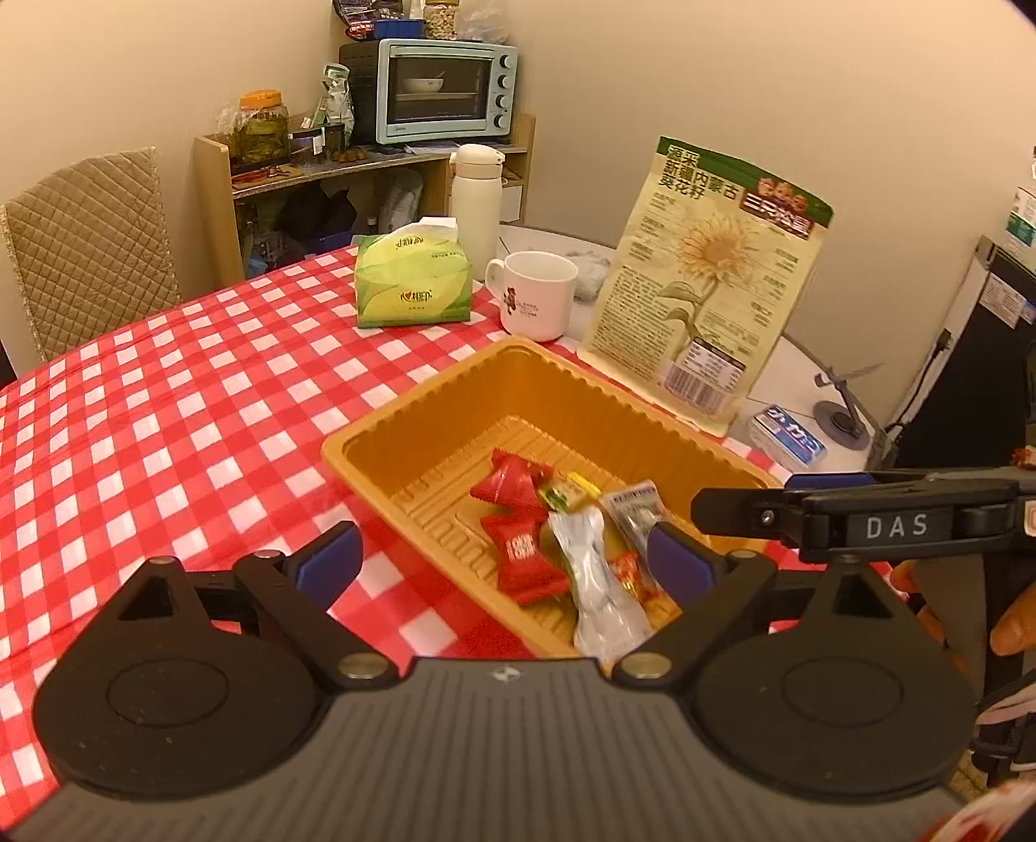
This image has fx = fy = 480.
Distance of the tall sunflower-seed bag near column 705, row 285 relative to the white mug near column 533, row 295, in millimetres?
181 mm
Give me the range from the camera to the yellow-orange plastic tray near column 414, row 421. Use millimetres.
365 mm
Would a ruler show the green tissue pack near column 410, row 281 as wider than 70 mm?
yes
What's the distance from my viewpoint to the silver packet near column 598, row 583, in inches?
11.8 in
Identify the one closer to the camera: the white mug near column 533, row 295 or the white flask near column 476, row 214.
the white mug
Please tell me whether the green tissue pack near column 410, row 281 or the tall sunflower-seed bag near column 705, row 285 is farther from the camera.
the green tissue pack
